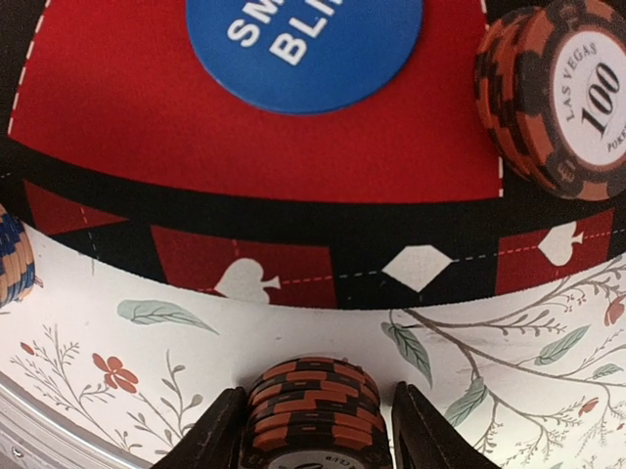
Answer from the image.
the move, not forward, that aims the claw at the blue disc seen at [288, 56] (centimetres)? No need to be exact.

Left 1 cm / up 9 cm

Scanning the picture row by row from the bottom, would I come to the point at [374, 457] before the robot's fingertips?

Yes

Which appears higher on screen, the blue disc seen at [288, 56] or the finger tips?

The blue disc seen at [288, 56]

